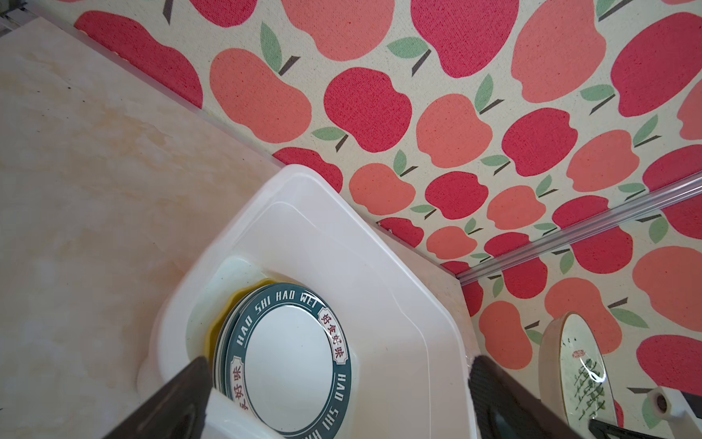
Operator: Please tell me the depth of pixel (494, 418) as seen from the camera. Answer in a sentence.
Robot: Pixel (494, 418) is at a depth of 3.3 inches.
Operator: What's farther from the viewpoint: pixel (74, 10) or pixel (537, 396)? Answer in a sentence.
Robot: Of pixel (74, 10) and pixel (537, 396), the one with the larger depth is pixel (537, 396).
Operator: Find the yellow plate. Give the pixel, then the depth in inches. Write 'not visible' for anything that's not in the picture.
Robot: (232, 302), 12.6 inches
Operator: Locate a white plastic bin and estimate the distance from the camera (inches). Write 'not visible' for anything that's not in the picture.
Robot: (378, 263), 13.8 inches
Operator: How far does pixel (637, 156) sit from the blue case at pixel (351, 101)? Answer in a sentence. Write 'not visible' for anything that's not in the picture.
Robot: not visible
